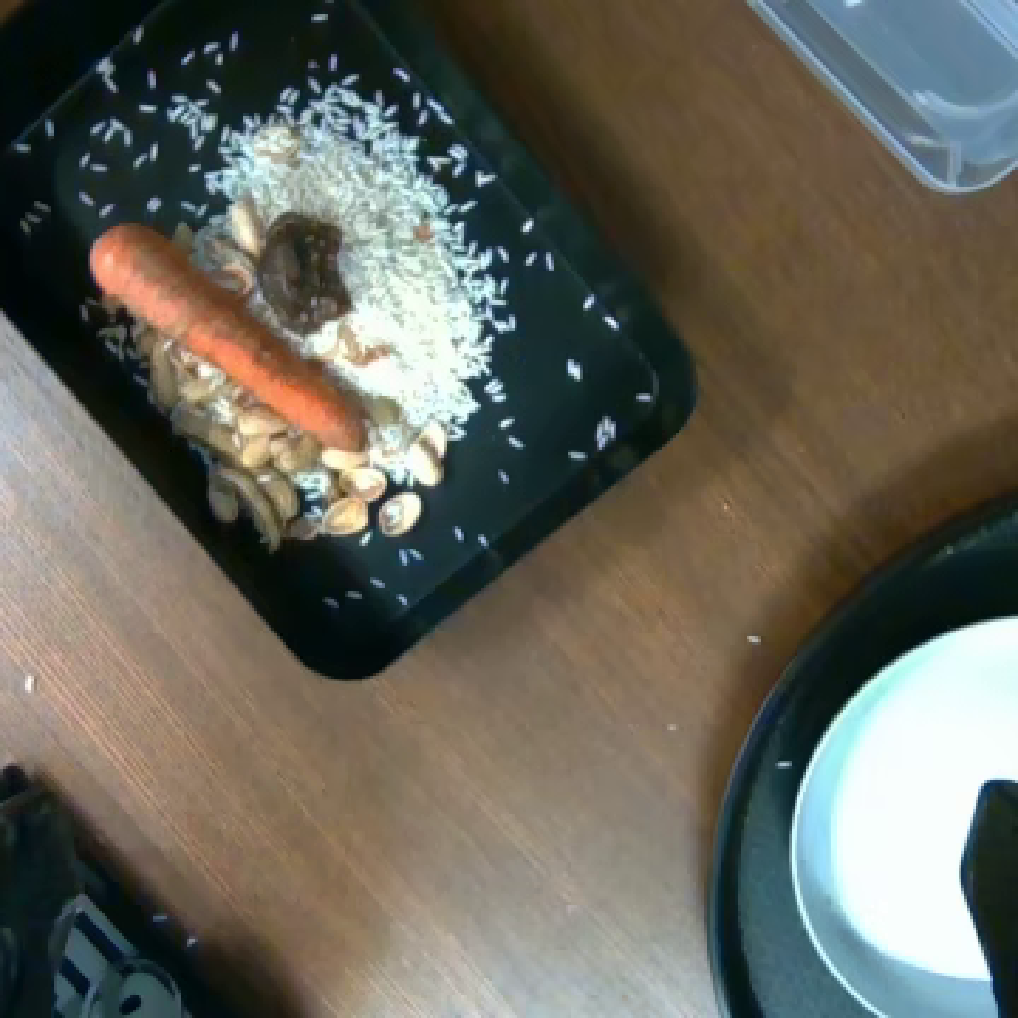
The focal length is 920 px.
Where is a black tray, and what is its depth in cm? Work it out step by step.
Position in the image: (346, 598)
Edges: (104, 425), (488, 104)
Size in the image = √((488 − 104)² + (425 − 104)²) = 500 px
Physical size ≈ 19.5 cm
Distance = focal length × physical size ÷ size in the image = 920 × 19.5 ÷ 500 = 35.9 cm
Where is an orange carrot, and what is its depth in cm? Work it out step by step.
Position in the image: (145, 272)
Edges: (99, 238), (364, 436)
Size in the image = √((364 − 99)² + (436 − 238)²) = 331 px
Physical size ≈ 12.1 cm
Distance = focal length × physical size ÷ size in the image = 920 × 12.1 ÷ 331 = 33.6 cm
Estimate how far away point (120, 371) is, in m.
0.37
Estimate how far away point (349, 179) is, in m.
0.36
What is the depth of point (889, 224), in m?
0.36
